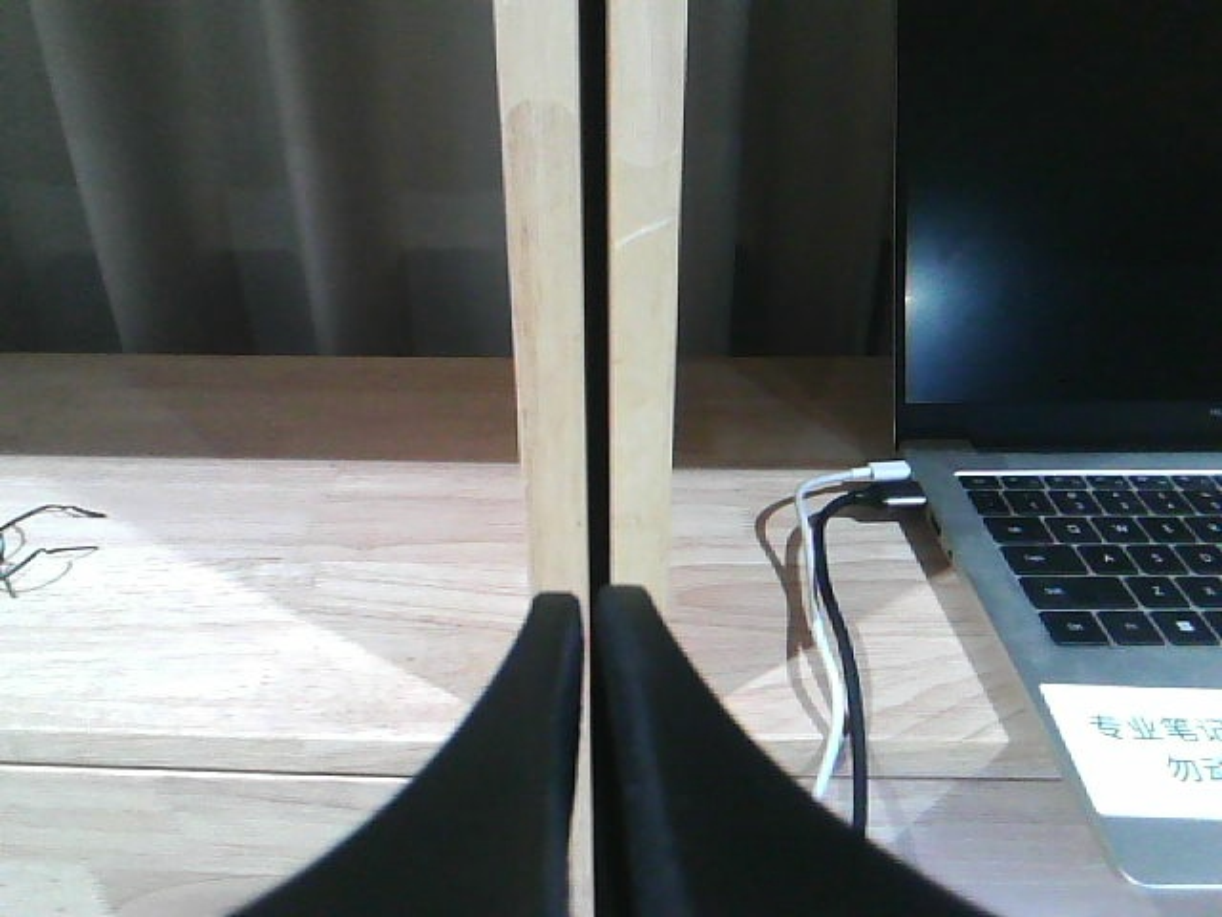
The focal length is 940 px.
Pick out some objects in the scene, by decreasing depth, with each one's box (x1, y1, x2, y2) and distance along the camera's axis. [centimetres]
1. silver laptop: [895, 0, 1222, 886]; 43.5 cm
2. white cable: [794, 460, 911, 799]; 42.1 cm
3. thin black wire: [811, 491, 869, 835]; 30.5 cm

